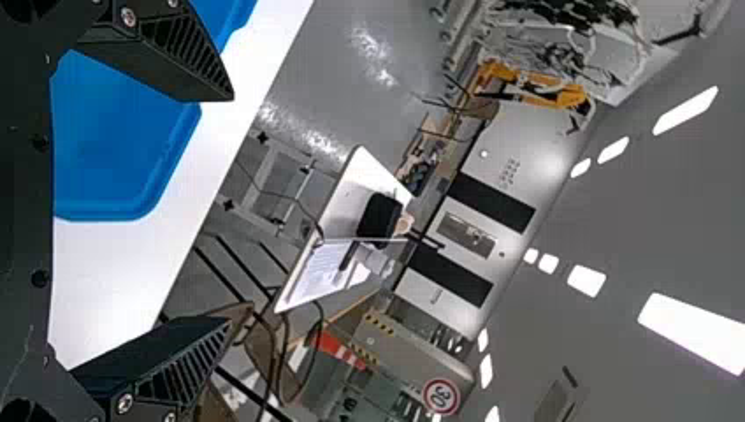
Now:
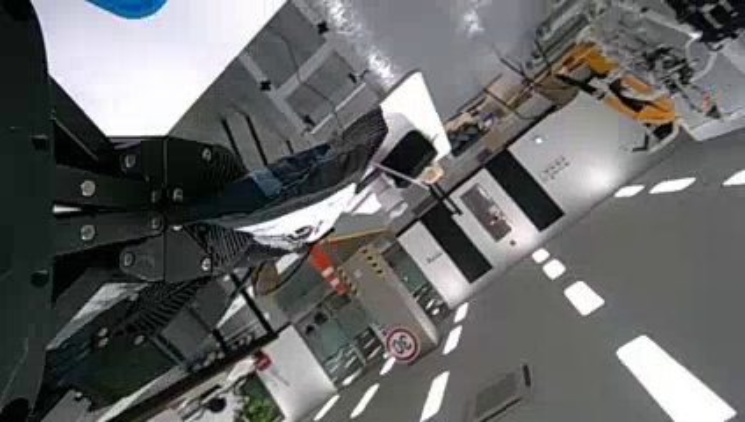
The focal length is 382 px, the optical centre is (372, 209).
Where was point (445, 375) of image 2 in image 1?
[494, 411]
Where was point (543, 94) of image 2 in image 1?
[471, 115]
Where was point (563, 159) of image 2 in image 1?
[512, 161]
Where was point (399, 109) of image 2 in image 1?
[356, 182]
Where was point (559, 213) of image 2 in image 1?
[531, 211]
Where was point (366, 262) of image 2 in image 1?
[374, 327]
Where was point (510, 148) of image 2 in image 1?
[463, 170]
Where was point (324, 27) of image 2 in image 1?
[263, 136]
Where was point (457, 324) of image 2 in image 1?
[484, 353]
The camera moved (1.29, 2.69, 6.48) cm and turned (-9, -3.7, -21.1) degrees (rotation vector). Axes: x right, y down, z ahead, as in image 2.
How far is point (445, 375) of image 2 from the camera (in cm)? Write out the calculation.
Match in image 1: (494, 411)
Lens distortion: small
Without the rotation = (494, 411) rotated by (9, 3.7, 21.1) degrees = (445, 375)
Shift in x = 445 - 445 = 0 px, too small to triangulate
Depth by eye ≈ 583.2 cm
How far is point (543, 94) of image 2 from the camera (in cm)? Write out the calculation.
Match in image 1: (471, 115)
Lens distortion: small
Without the rotation = (471, 115) rotated by (9, 3.7, 21.1) degrees = (543, 97)
Shift in y = 97 - 94 = 3 px, too small to triangulate
Depth by eye ≈ 404.4 cm
